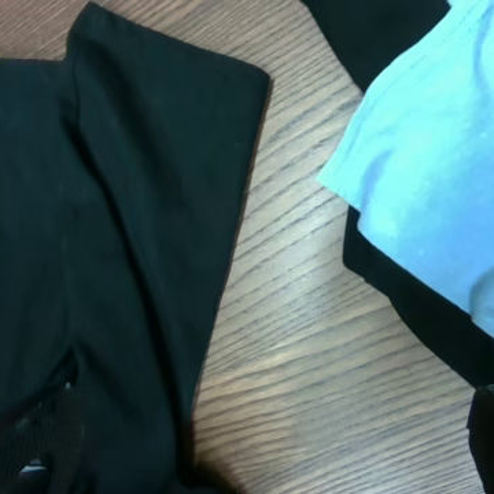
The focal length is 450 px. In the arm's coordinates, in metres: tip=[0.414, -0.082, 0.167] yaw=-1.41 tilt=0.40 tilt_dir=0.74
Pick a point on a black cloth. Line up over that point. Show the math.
Black cloth: pixel (371, 29)
Going straight down, the gripper lands at: (341, 276)
Error right in the image ≈ 0.015 m
Error up in the image ≈ 0.133 m
Image right, in the arm's axes = (cos(yaw), sin(yaw)) = (cos(-1.41), sin(-1.41)) = (0.160, -0.987)
Image up, in the arm's axes = (-sin(yaw), cos(yaw)) = (0.987, 0.160)
Move = error right × image right + error up × image up = 0.015 × (0.160, -0.987) + 0.133 × (0.987, 0.160) = (0.134, 0.006) m
New position = tip + move = (0.414, -0.082) + (0.134, 0.006) = (0.548, -0.076) m
Distance to move = √(0.134² + 0.006²) = 0.134 m
Lined up to begin with (within 0.02 m)? 0.134 ≥ 0.02, so no
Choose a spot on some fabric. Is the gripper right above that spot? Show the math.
Fabric: pixel (106, 136)
Going straight down, the gripper lands at: (341, 276)
Error right in the image ≈ -0.151 m
Error up in the image ≈ 0.085 m
Image right, in the arm's axes = (cos(yaw), sin(yaw)) = (cos(-1.41), sin(-1.41)) = (0.160, -0.987)
Image up, in the arm's axes = (-sin(yaw), cos(yaw)) = (0.987, 0.160)
Move = error right × image right + error up × image up = -0.151 × (0.160, -0.987) + 0.085 × (0.987, 0.160) = (0.060, 0.163) m
New position = tip + move = (0.414, -0.082) + (0.060, 0.163) = (0.474, 0.081) m
Distance to move = √(0.060² + 0.163²) = 0.174 m
Lined up (within 0.02 m)? 0.174 ≥ 0.02, so no
